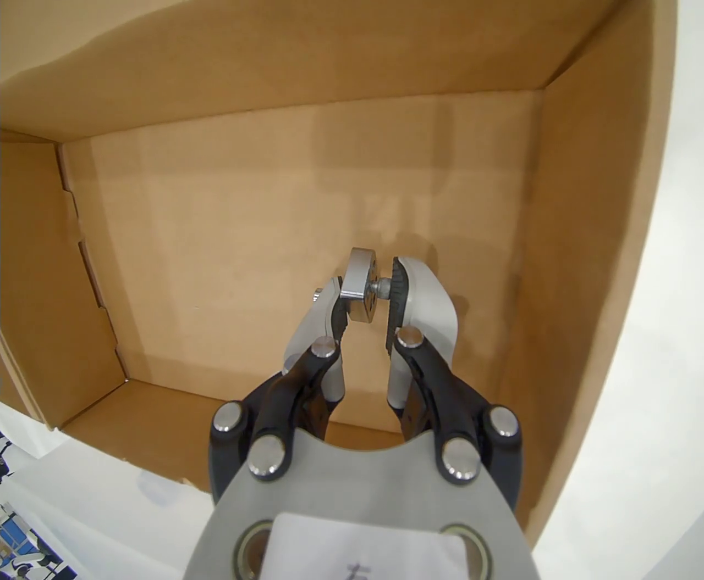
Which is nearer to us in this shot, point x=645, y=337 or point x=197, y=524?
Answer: point x=645, y=337
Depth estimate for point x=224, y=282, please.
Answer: 170 mm
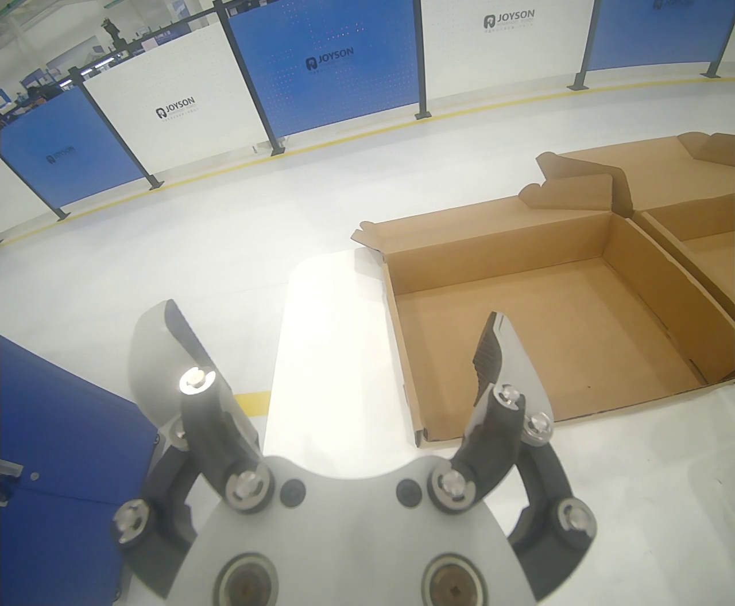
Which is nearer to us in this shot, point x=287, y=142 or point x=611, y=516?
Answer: point x=611, y=516
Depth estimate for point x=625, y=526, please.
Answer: 202 mm
